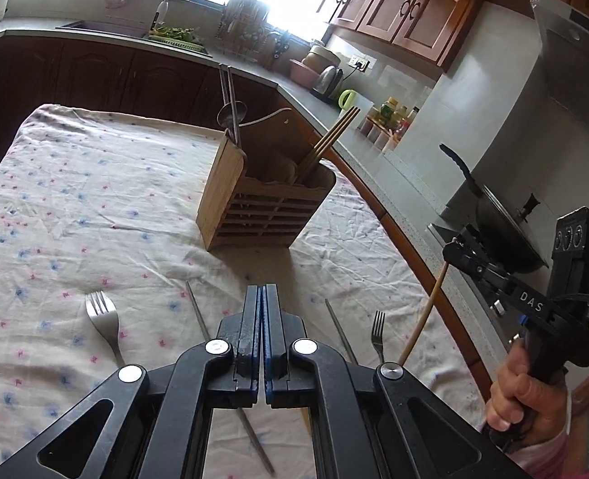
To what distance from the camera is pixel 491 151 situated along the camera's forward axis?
742mm

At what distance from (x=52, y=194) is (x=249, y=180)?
0.261m

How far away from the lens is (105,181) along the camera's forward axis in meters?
0.323

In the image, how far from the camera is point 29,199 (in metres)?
0.227

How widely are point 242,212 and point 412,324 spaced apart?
0.359m

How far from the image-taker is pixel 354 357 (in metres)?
0.342

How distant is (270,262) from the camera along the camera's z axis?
39.0cm

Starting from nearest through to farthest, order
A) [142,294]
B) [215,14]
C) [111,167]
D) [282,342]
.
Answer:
[282,342], [142,294], [111,167], [215,14]

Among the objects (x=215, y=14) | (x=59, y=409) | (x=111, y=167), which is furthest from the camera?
(x=215, y=14)

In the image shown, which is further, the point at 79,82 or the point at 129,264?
the point at 79,82

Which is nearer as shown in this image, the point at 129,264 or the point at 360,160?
the point at 129,264

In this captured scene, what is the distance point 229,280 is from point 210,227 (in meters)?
0.070

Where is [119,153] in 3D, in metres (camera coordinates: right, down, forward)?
(-0.285, -0.140, 0.378)

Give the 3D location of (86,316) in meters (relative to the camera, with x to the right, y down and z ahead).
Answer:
(-0.190, 0.076, 0.201)

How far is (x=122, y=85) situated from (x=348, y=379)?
136.8cm

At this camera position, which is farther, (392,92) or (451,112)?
(392,92)

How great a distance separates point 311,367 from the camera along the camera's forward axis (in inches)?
2.99

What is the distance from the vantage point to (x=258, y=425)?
22.2cm

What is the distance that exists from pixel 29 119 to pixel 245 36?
4.518ft

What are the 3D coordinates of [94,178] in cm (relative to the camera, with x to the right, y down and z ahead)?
(-28.0, -8.3, 31.4)

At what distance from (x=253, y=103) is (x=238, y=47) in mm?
466

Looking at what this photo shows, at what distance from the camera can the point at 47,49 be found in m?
0.616

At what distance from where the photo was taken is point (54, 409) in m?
0.127
